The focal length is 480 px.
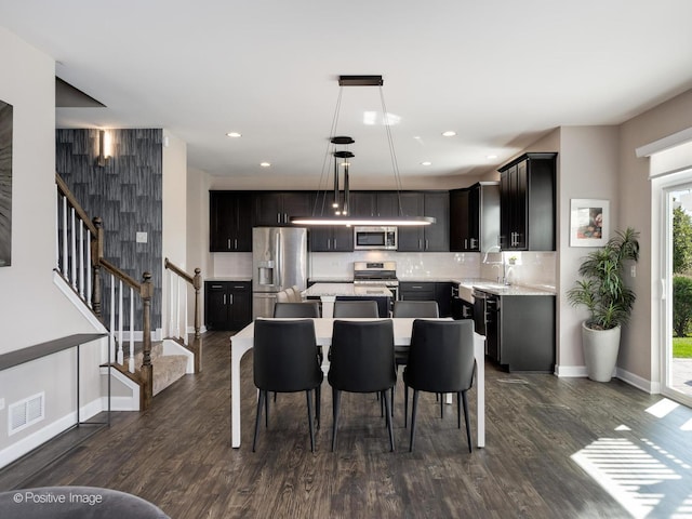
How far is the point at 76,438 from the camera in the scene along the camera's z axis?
3455 millimetres

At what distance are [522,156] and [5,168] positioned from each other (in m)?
4.87

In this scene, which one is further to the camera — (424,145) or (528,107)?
(424,145)

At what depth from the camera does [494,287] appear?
6.40m

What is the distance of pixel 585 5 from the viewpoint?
8.92ft

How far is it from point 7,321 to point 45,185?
3.35ft

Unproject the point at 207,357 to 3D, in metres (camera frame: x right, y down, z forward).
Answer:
(-1.78, 1.26, 6.22)

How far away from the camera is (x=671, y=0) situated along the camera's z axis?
266 centimetres

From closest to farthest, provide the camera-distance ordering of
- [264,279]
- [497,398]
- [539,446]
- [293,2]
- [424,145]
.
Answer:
[293,2] → [539,446] → [497,398] → [424,145] → [264,279]

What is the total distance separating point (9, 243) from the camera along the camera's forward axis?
306cm

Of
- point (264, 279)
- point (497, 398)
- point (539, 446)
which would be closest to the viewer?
point (539, 446)

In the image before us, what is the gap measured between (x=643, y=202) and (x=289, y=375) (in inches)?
152

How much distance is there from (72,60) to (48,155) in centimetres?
71

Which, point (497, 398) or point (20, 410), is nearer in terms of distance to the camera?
point (20, 410)

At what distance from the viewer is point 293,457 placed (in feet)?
10.3

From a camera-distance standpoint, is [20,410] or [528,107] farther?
[528,107]

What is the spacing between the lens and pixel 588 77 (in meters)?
3.80

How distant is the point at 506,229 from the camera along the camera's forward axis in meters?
6.22

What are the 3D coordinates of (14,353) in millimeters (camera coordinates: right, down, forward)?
(-2070, 584, 3027)

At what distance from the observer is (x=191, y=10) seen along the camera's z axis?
276 centimetres

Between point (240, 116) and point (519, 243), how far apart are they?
343 centimetres

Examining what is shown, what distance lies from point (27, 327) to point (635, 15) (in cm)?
428

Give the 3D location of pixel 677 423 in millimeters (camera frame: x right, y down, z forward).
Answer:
(2604, 1287, 3809)
